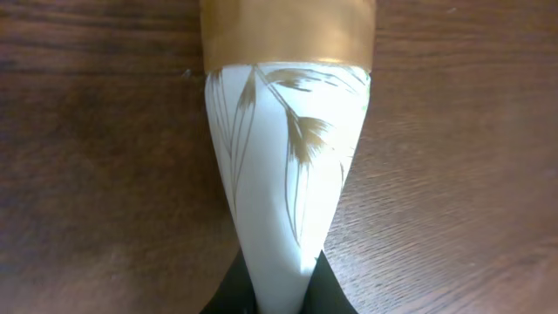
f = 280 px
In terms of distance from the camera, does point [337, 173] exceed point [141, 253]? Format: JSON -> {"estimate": false}
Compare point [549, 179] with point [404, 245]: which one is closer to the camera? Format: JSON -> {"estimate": "point [404, 245]"}
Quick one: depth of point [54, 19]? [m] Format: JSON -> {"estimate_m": 0.080}
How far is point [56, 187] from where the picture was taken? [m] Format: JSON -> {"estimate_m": 0.085}
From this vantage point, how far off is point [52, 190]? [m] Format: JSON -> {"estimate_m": 0.084}
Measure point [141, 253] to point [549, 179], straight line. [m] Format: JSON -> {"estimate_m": 0.314}
